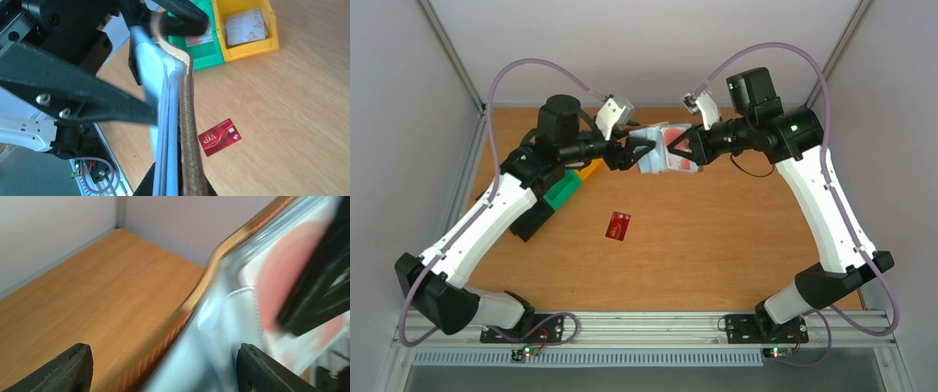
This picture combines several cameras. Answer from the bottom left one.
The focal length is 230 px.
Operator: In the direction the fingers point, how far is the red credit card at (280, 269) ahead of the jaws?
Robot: Roughly 1.6 cm
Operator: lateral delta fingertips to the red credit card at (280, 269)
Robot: Right: 4.8 cm
